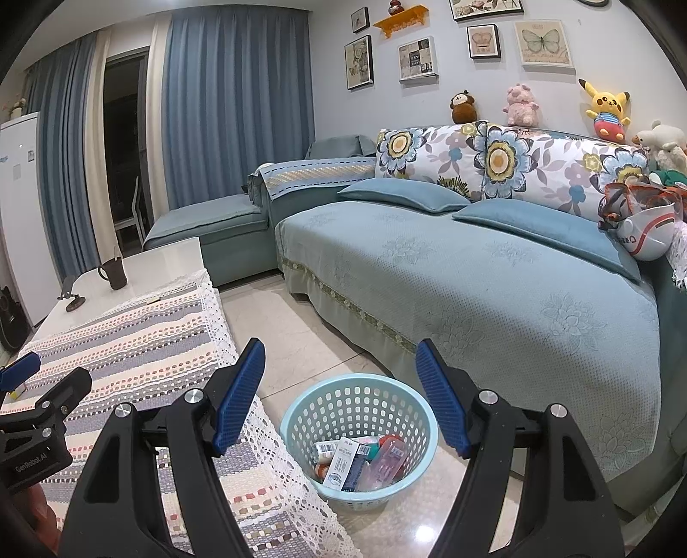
[INFO] 3D distance between the surface at column 276, row 81 and the surface at column 244, row 287: 2.09 m
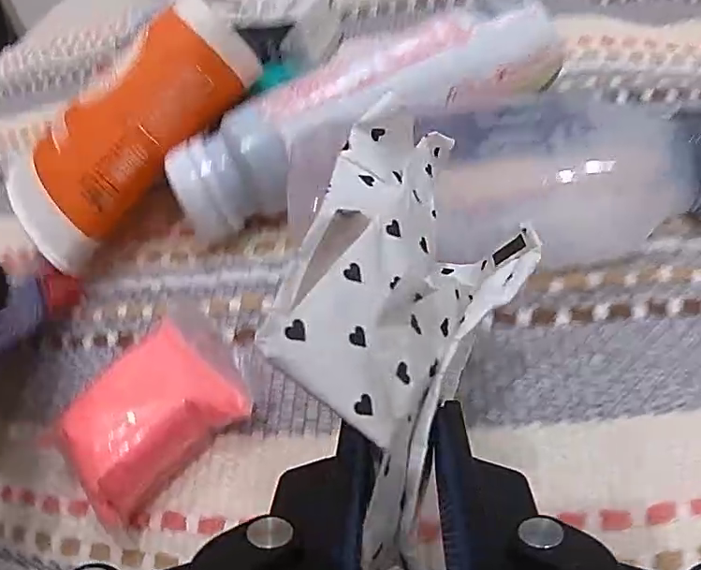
[INFO] 3D distance between the surface at column 122, row 394 and the surface at column 387, row 497: 0.10 m
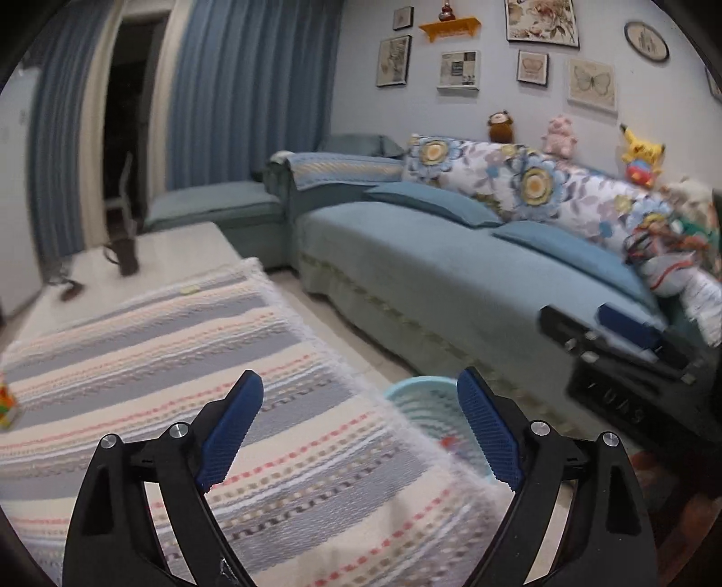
[INFO] 3D distance between the surface at column 488, row 309 and the surface at column 258, row 225: 1.13 m
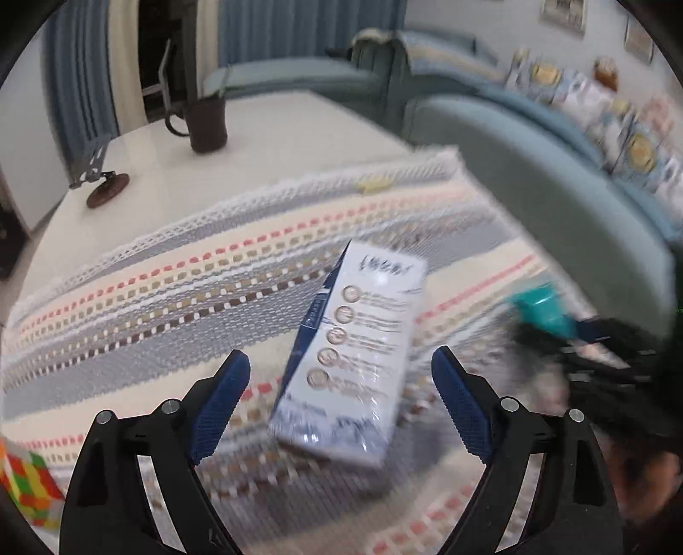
[INFO] 3D distance between the surface at column 512, row 319 and the surface at column 542, row 273: 0.10 m
